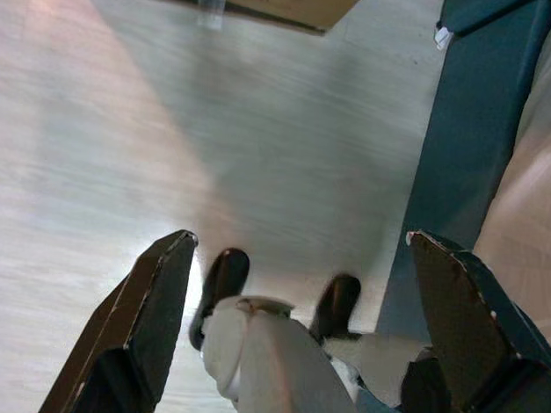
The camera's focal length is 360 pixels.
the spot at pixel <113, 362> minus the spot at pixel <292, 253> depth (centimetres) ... -58
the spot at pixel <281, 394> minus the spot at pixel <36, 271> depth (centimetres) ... -39
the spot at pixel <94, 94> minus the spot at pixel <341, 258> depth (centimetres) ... -10
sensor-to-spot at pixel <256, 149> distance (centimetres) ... 62
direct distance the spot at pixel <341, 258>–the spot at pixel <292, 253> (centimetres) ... 10
